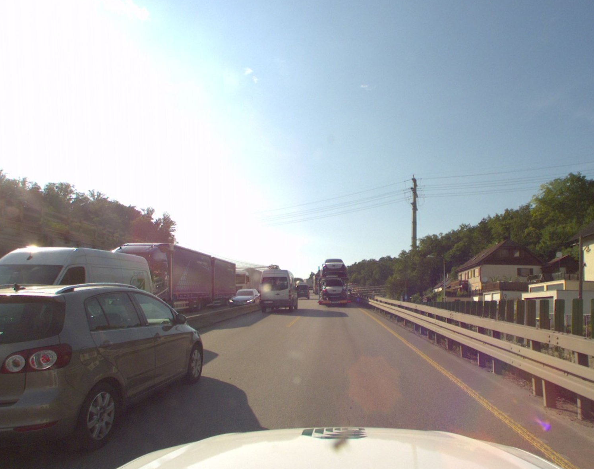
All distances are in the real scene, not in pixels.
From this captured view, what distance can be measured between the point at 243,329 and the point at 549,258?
2643 inches

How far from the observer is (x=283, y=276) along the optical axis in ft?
74.4

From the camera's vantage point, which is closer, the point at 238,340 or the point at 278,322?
the point at 238,340

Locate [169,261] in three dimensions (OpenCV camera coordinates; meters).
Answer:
(-6.91, 1.54, 21.74)

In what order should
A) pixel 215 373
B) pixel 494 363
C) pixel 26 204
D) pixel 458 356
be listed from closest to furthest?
pixel 494 363
pixel 215 373
pixel 458 356
pixel 26 204

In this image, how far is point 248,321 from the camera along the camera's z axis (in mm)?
17707

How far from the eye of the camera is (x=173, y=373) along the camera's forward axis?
5.36 meters

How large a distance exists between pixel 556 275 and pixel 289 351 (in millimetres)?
47530

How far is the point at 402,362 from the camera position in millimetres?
7175

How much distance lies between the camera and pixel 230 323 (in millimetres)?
16651

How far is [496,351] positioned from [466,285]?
61.0m

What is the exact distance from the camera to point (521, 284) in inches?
1764

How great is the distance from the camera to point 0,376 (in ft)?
9.11

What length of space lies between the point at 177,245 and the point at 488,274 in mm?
48115

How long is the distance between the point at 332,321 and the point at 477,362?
9963 mm

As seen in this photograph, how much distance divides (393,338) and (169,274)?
1460 centimetres

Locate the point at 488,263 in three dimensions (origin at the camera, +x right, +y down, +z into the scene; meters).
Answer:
(28.69, 4.22, 55.33)

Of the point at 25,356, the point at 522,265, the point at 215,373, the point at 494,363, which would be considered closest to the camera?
the point at 25,356

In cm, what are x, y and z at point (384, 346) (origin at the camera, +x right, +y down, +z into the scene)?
(221, 276, 927)

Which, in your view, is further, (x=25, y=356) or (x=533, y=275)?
(x=533, y=275)

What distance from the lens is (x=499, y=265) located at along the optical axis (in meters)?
55.1

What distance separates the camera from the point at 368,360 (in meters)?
7.46

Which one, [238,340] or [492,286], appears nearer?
[238,340]
